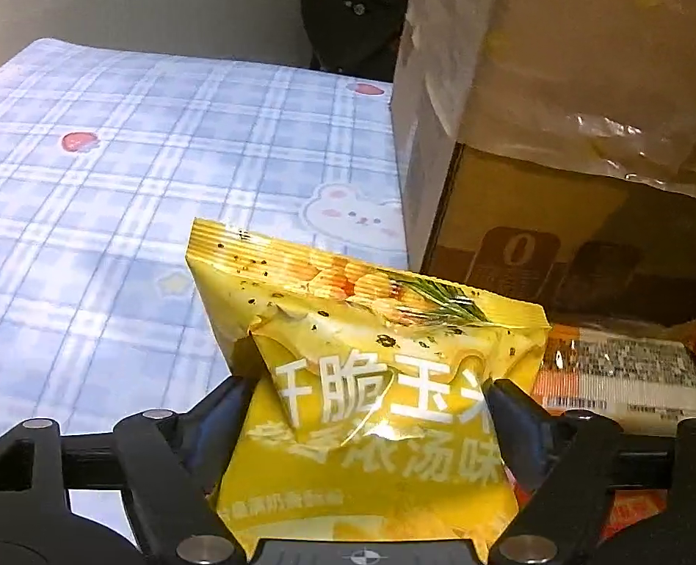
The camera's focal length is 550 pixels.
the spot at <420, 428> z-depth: 12.1 centimeters
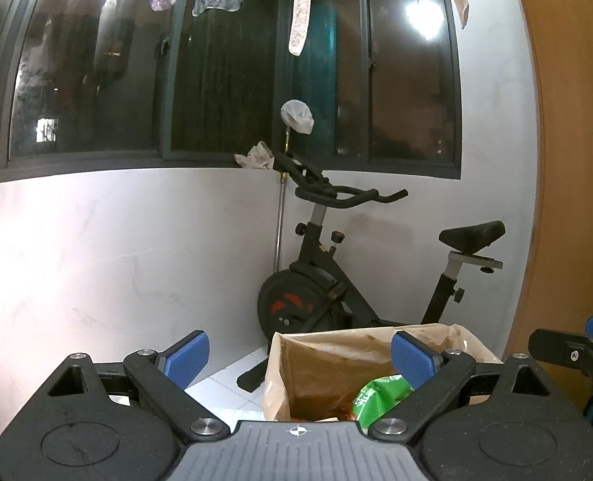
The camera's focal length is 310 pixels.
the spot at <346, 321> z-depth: 130.2 centimeters
